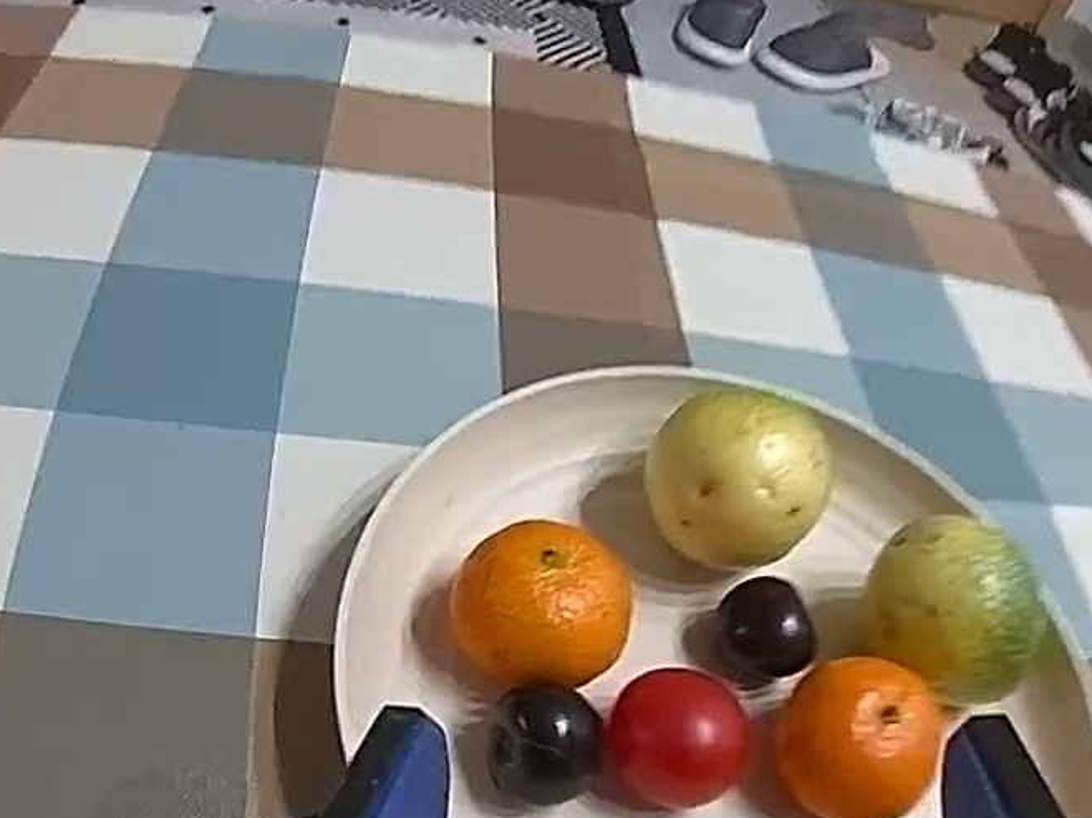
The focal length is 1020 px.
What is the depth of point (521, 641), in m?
0.217
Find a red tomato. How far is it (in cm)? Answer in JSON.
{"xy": [678, 739], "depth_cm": 21.5}
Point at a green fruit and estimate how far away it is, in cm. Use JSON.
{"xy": [956, 610], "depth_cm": 24.7}
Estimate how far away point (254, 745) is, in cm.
20.8
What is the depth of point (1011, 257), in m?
0.479
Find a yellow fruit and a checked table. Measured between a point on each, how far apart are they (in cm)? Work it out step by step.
Yellow fruit: at (736, 477), depth ~ 24.9 cm
Checked table: at (95, 353), depth ~ 25.9 cm
Offset across the image ~ 18.8 cm
Depth offset = 25.9 - 24.9 = 1.0 cm
Straight-line distance = sqrt(offset across the image**2 + depth offset**2) = sqrt(18.8**2 + 1.0**2) = 18.8 cm
